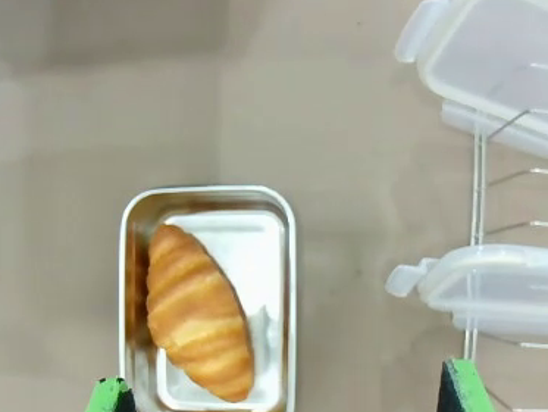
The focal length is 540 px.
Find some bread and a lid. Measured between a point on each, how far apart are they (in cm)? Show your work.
Bread: at (197, 322), depth ≈ 38.0 cm
Lid: at (547, 47), depth ≈ 29.0 cm
Offset across the image ≈ 28.9 cm
Depth offset = 38.0 - 29.0 = 9.0 cm
Total distance = √(offset across the image² + depth offset²) = √(28.9² + 9.0²) = 30.3 cm
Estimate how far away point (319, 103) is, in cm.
42.2
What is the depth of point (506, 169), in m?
0.406
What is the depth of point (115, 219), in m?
0.437
